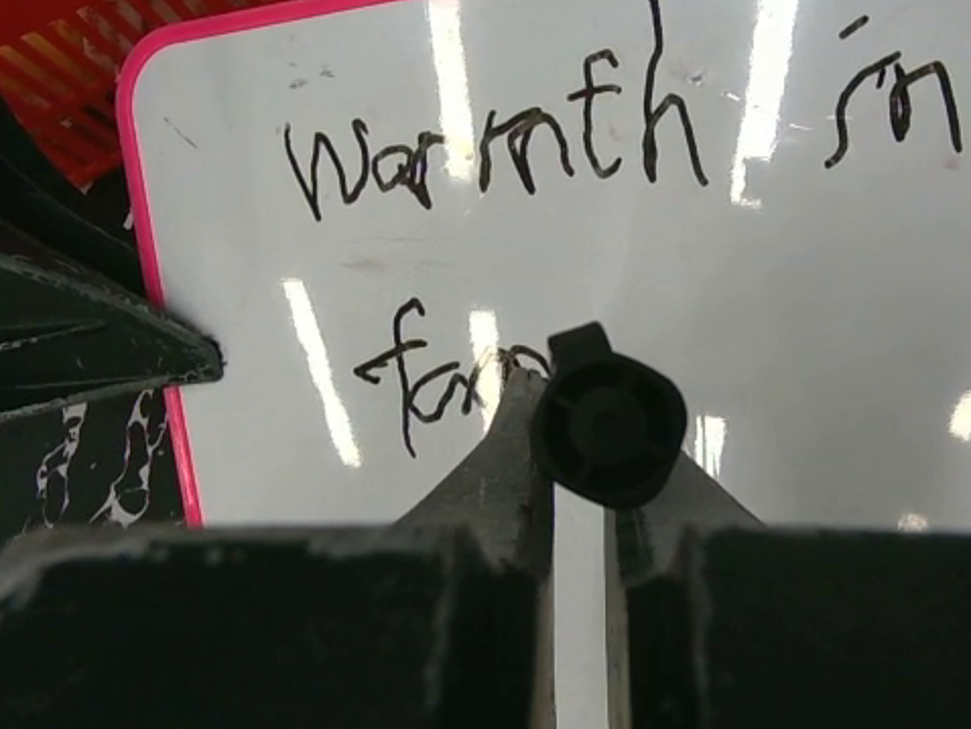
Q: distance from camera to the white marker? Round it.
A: Looks like 8 cm.
